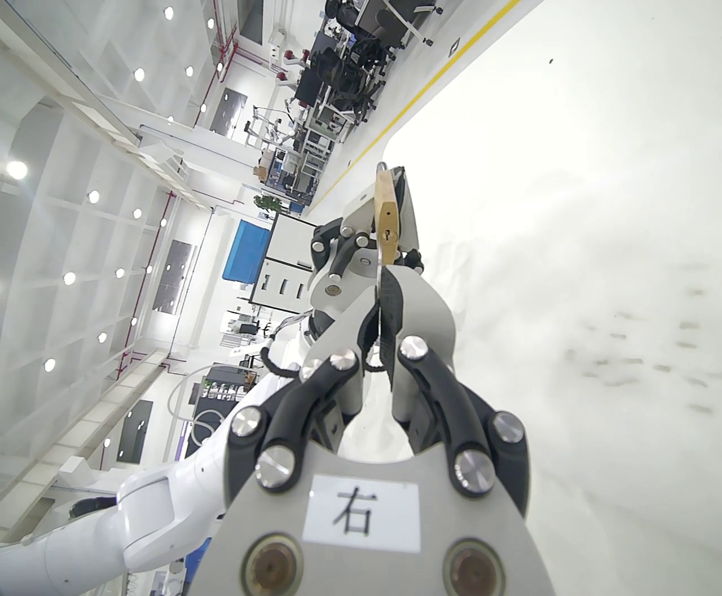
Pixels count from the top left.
What's the distance to the small brass padlock near (387,204) from the camera position?
[A] 13.9 centimeters [B] 7.5 centimeters
[A] 13.9 centimeters
Of point (674,282) and point (543,86), which is a longer way from the camera?
[A] point (674,282) [B] point (543,86)
[B] point (543,86)
How far is point (198,248) from where the picture was taken?
[A] 244.6 centimeters [B] 519.3 centimeters
[B] 519.3 centimeters
